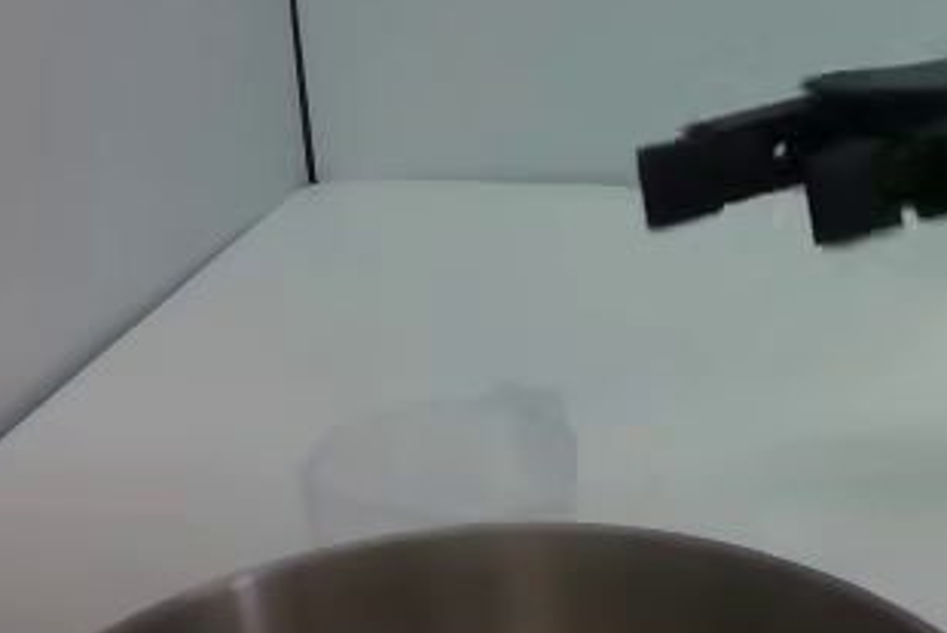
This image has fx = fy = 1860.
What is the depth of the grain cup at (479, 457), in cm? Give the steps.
Actual size ≈ 9.3 cm
Edges: (302, 476), (576, 448)
Size in the image = √((576 − 302)² + (476 − 448)²) = 275 px
Depth = focal length × actual size ÷ size in the image = 1860 × 9.3 ÷ 275 = 62.9 cm
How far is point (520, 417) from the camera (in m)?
0.663
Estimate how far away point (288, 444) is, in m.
0.654
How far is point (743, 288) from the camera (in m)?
0.758
